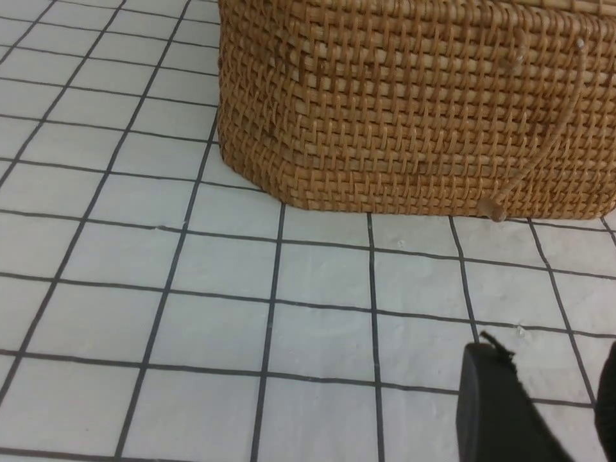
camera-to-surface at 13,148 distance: 319 mm
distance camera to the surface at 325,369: 242 mm
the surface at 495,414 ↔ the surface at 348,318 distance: 175 mm
